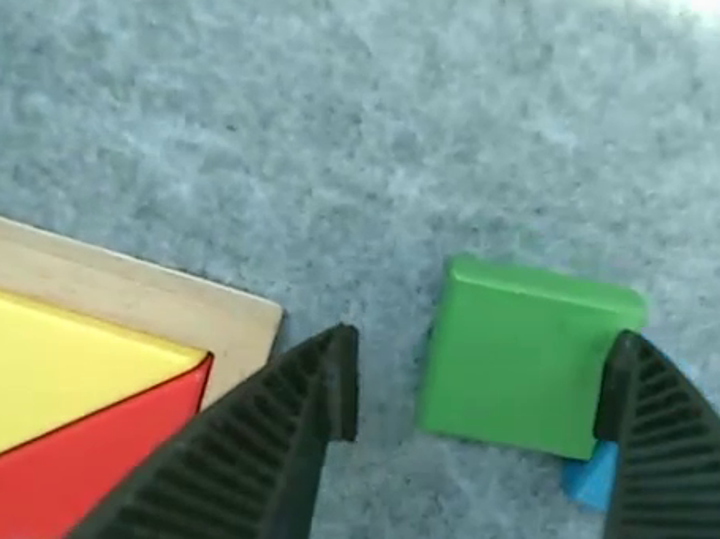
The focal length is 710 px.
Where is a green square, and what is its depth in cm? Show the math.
Position in the image: (522, 335)
Opposite edges: (516, 444), (547, 273)
Span in the image = √((547 - 516)² + (444 - 273)²) = 174 px
Real span ≈ 3.4 cm
Depth = focal length · real span / span in the image = 710 · 3.4 / 174 = 13.9 cm
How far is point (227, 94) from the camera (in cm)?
12.4
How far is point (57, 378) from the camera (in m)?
0.13
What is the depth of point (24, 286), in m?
0.13
